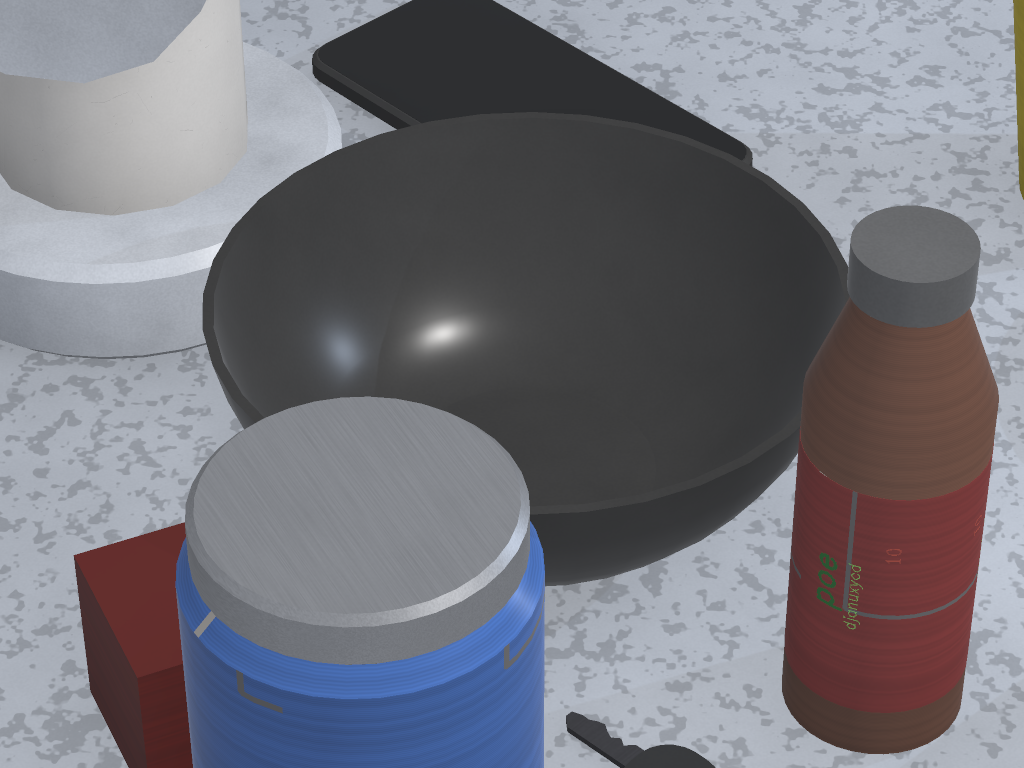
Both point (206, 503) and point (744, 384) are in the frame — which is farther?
point (744, 384)

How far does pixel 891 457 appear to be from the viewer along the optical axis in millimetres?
735

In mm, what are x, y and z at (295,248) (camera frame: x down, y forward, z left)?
(-38, 886, 61)

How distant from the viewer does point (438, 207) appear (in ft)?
2.989

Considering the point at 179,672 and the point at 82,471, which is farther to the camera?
the point at 82,471

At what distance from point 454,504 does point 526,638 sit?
0.034 m

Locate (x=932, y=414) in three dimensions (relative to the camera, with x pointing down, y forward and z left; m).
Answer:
(0.007, 0.731, -0.098)

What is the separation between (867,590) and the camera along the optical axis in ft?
2.503

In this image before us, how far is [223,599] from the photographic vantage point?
2.201 feet

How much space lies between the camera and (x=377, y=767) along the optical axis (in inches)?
26.83

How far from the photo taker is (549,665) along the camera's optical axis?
32.40 inches

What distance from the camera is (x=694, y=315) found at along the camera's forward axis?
901 millimetres

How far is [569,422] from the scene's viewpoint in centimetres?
89.4

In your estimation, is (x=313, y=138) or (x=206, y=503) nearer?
(x=206, y=503)

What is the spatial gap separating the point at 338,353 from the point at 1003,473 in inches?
7.54

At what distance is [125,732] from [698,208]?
23.4 centimetres

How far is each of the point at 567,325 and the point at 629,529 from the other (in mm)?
141
